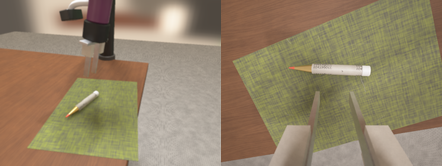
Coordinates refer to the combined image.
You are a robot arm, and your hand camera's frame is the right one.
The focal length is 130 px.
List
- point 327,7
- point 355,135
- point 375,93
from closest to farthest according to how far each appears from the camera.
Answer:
point 327,7
point 375,93
point 355,135

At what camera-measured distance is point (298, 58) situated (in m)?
0.23

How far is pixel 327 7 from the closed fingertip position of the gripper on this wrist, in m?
0.16

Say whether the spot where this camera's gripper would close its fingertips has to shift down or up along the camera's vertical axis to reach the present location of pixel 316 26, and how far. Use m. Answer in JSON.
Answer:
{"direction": "up", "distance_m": 0.112}

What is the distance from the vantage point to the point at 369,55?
0.743ft

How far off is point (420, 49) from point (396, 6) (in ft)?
0.27

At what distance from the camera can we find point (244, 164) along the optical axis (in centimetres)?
126.5

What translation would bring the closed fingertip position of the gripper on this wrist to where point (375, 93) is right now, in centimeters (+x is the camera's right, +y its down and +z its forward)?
(8.1, 0.5, 10.1)

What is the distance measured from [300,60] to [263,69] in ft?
0.24

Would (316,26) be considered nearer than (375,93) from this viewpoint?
Yes

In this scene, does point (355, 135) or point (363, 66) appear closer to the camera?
point (363, 66)

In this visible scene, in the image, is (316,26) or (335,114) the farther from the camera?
(335,114)

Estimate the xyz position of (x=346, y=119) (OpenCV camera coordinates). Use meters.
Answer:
(0.029, 0.074, 0.255)

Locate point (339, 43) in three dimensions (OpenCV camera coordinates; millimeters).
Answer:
(13, -70, 224)

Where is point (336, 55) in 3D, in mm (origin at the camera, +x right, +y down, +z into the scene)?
(9, -50, 229)

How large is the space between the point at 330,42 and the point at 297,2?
3.36 inches

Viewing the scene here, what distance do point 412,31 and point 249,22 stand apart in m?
0.28

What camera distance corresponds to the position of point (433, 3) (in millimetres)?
205

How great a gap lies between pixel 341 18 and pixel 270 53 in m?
0.14

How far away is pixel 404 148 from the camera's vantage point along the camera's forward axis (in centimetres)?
114.2

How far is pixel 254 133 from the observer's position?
0.895 feet

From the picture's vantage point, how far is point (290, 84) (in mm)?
245

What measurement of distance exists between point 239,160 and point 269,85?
1491mm

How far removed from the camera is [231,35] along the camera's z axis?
231 mm

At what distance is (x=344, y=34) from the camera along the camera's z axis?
0.22 meters

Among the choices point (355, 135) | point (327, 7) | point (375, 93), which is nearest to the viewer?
point (327, 7)
